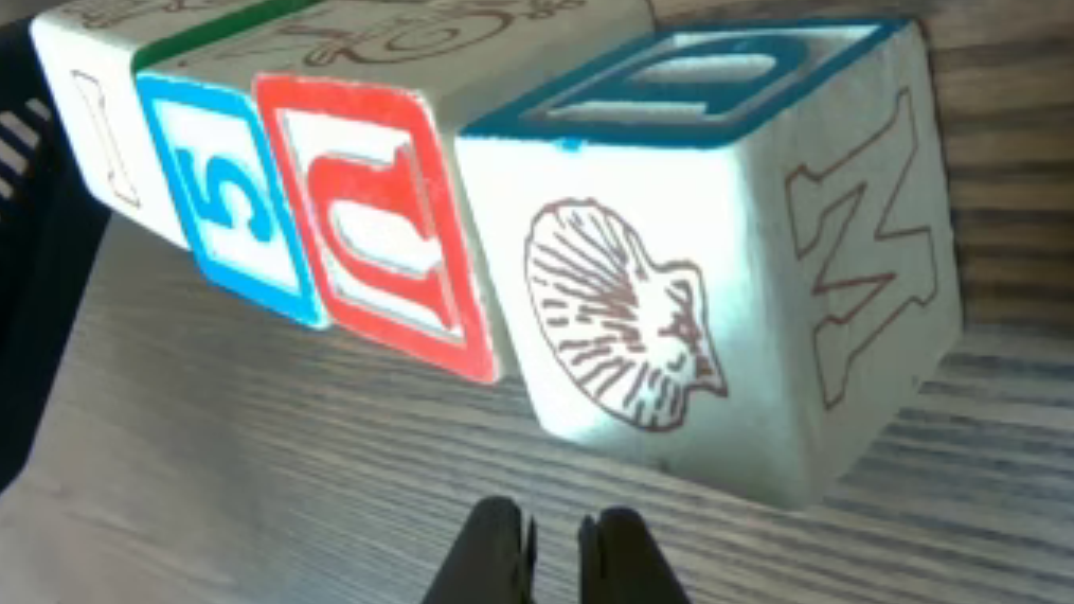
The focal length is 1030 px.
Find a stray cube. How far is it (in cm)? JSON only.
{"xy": [710, 182], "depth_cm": 7.1}
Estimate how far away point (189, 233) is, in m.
0.14
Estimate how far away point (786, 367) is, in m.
0.07
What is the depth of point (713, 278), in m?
0.07
